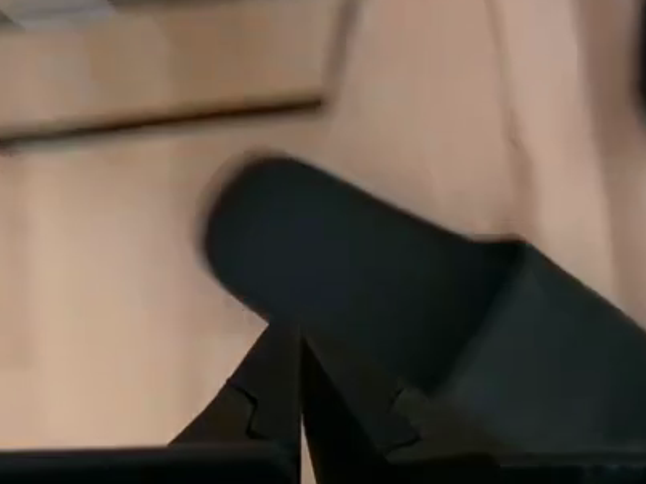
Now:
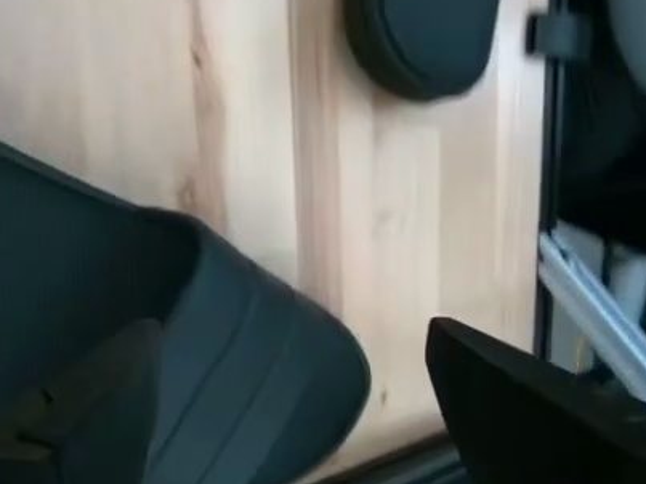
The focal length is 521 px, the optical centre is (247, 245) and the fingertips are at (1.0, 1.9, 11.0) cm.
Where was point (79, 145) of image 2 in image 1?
[426, 198]
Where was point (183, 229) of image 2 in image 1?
[504, 250]
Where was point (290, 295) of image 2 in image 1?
[606, 307]
